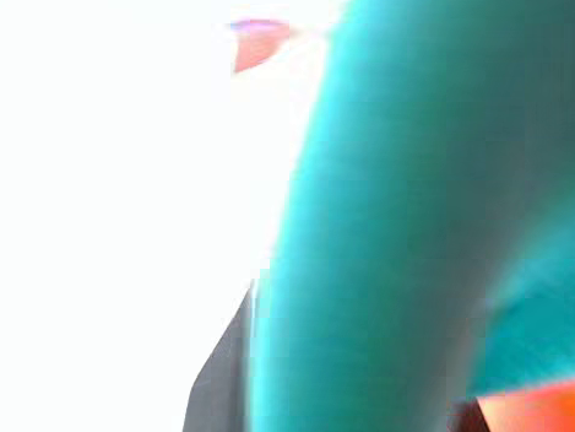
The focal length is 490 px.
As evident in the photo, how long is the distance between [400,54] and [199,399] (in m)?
0.047

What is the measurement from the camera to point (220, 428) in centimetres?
5.4

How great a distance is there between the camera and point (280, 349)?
0.057m

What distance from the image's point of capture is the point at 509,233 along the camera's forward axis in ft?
0.195

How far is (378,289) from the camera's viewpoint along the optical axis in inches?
2.19

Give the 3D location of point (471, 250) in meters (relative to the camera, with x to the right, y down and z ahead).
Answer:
(0.022, 0.004, 0.057)

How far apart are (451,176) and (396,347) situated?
0.067 feet

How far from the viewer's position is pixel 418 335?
56 mm

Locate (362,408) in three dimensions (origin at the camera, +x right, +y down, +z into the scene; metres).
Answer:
(0.008, 0.021, 0.053)

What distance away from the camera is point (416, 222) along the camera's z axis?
2.11 inches

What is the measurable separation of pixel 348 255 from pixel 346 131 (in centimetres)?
1.4

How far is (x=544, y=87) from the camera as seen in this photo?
0.187 ft

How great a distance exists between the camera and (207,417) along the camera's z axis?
0.056 meters

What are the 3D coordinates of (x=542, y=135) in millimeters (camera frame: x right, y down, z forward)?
(30, -9, 58)

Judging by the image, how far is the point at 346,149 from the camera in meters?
0.054

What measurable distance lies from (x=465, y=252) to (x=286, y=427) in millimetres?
29

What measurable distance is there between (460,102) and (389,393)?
3.4 centimetres
